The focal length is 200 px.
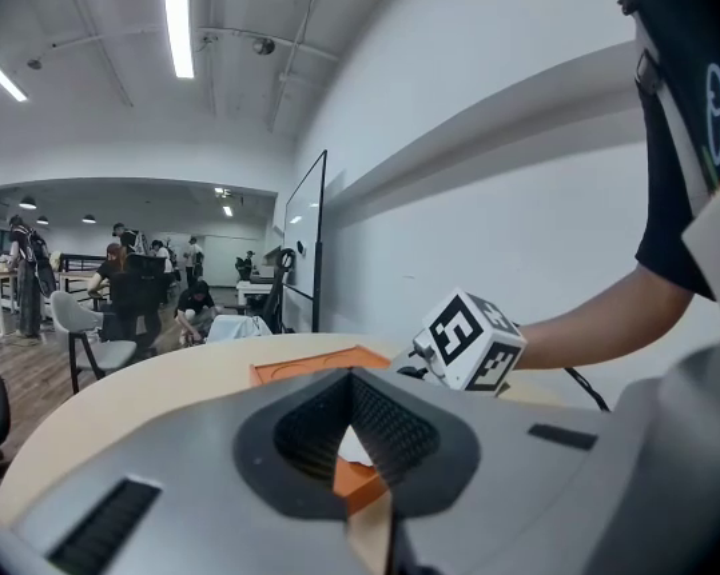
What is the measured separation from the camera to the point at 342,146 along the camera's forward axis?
1.16 m

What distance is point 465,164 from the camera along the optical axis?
61.8 cm

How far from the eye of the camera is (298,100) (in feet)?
6.10

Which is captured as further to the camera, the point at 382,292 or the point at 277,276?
the point at 277,276

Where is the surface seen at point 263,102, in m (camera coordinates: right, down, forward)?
(-1.306, -2.568, 1.958)

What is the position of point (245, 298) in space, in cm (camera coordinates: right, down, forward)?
(-137.3, 14.4, 220.8)

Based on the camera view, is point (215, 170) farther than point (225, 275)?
No

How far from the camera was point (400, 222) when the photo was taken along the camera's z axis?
3.089 ft

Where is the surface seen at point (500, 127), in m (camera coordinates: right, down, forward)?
(0.465, -0.506, 0.468)

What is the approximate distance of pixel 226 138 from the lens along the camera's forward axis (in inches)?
85.03

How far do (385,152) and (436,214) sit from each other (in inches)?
13.87

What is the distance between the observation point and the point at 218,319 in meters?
1.12

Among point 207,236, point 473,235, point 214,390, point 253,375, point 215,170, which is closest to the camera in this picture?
point 253,375

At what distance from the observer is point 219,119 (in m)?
2.04

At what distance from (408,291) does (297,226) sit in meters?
1.07

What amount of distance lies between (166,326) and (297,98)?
3931mm

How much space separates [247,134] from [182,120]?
3.477 ft

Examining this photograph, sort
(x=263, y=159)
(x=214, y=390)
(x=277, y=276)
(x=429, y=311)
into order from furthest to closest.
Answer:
(x=263, y=159) → (x=277, y=276) → (x=429, y=311) → (x=214, y=390)

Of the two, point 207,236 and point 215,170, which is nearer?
point 215,170

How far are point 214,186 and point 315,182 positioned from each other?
2279 mm

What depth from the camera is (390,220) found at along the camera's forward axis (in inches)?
39.37

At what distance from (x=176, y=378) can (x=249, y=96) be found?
3.32m

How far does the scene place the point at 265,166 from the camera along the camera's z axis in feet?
8.31
